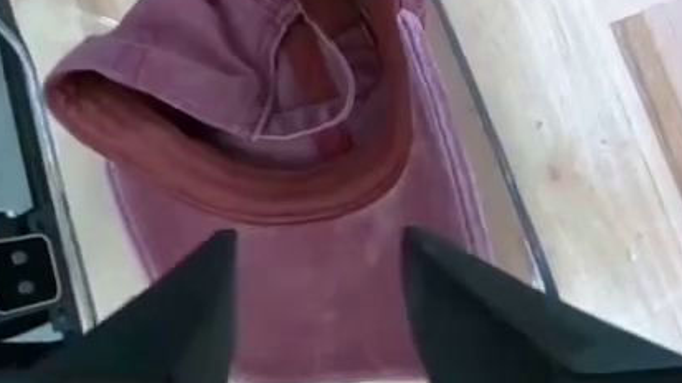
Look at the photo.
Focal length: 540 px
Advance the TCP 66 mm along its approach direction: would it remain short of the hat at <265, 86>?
Yes
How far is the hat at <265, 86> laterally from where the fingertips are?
16 mm left
